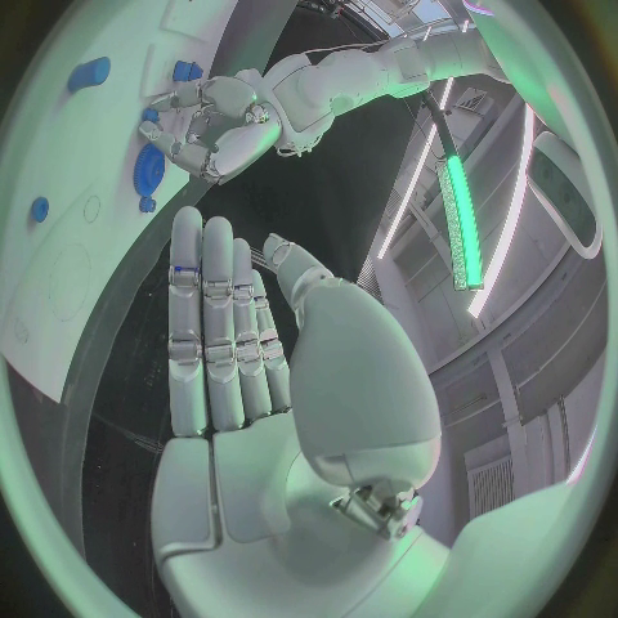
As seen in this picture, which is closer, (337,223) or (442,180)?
(442,180)

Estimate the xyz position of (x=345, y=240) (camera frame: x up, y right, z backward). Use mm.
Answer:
(374, 296, -1131)

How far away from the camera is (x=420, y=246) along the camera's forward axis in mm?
2294

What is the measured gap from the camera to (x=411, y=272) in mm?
2454

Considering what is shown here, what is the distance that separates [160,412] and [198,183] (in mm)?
702

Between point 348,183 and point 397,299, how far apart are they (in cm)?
159.6

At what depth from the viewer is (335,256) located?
119.5 cm

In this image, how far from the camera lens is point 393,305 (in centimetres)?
190.3

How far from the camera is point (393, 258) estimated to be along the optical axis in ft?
9.14

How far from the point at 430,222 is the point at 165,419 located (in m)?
3.13

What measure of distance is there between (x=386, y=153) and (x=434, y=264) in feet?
6.22

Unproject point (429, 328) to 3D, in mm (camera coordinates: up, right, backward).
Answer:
(-243, 1860, -2139)

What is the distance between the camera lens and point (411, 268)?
8.065 feet

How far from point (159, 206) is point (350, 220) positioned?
41.27 inches

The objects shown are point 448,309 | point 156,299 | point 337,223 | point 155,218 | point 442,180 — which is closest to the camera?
point 155,218

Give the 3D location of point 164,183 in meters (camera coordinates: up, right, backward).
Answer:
(0.166, -0.230, -0.205)

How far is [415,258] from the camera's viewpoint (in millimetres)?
2386

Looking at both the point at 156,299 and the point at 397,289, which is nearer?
the point at 156,299

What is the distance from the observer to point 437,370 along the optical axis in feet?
6.27

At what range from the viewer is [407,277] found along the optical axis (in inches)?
99.34

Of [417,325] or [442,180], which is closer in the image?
[442,180]

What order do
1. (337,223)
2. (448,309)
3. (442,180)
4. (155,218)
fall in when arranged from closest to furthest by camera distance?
1. (155,218)
2. (442,180)
3. (337,223)
4. (448,309)

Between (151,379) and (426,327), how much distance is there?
9.763 feet
